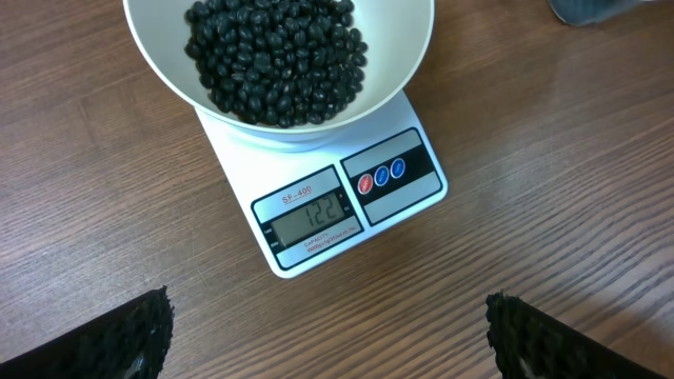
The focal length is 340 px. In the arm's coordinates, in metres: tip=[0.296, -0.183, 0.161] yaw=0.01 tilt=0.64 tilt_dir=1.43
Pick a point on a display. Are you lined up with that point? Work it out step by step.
Display: pixel (321, 212)
Going straight down, the gripper lands at: (311, 272)
Gap right in the image ≈ 0.005 m
Gap up in the image ≈ 0.046 m
Image right, in the arm's axes = (cos(yaw), sin(yaw)) = (cos(0.01), sin(0.01)) = (1.000, 0.010)
Image up, in the arm's axes = (-sin(yaw), cos(yaw)) = (-0.010, 1.000)
Move = gap right × image right + gap up × image up = 0.005 × (1.000, 0.010) + 0.046 × (-0.010, 1.000) = (0.005, 0.046) m
Target = tip + move = (0.296, -0.183) + (0.005, 0.046) = (0.301, -0.137) m
Length of the move = √(0.005² + 0.046²) = 0.046 m
Lined up (within 0.02 m)? 0.046 ≥ 0.02, so no
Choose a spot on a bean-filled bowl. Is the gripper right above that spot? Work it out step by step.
Bean-filled bowl: pixel (286, 66)
Going straight down, the gripper lands at: (311, 272)
Gap right in the image ≈ -0.023 m
Gap up in the image ≈ 0.142 m
Image right, in the arm's axes = (cos(yaw), sin(yaw)) = (cos(0.01), sin(0.01)) = (1.000, 0.010)
Image up, in the arm's axes = (-sin(yaw), cos(yaw)) = (-0.010, 1.000)
Move = gap right × image right + gap up × image up = -0.023 × (1.000, 0.010) + 0.142 × (-0.010, 1.000) = (-0.024, 0.142) m
Target = tip + move = (0.296, -0.183) + (-0.024, 0.142) = (0.272, -0.041) m
Length of the move = √((-0.024)² + 0.142²) = 0.144 m
Lined up (within 0.02 m)? 0.144 ≥ 0.02, so no
